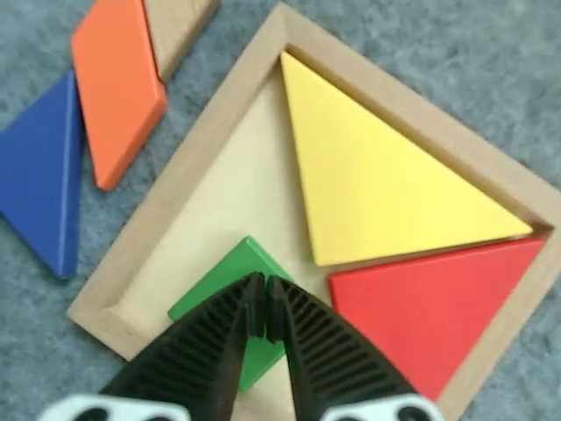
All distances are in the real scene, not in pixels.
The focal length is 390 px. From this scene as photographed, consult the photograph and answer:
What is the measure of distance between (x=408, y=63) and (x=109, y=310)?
0.413 ft

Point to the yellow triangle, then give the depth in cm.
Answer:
[377,176], 12.4 cm

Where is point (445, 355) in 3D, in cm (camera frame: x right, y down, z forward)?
(4.9, 4.5, 12.4)

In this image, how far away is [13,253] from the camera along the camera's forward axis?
0.133m

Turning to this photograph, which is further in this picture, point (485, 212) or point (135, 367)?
point (485, 212)

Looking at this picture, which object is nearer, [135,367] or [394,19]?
[135,367]

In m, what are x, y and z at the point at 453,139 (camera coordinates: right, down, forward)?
(0.051, -0.022, 0.124)

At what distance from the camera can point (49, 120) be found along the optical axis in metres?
0.124

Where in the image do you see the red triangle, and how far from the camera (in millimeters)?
(437, 307), 124 millimeters

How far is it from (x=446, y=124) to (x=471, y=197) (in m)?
0.024

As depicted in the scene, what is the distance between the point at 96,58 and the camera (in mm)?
125

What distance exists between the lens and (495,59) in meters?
0.133

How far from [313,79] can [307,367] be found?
8.5 centimetres

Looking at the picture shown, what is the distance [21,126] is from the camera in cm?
12.4

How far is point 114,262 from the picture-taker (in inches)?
4.91

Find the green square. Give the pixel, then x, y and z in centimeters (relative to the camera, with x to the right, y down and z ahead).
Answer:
[219,276], at (-2.2, 2.0, 12.2)

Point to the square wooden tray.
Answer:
[194,158]

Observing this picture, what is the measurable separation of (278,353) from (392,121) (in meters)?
0.081

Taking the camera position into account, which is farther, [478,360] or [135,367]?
[478,360]

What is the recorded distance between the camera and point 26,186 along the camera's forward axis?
0.124 m

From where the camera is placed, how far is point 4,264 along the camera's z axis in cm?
13.3
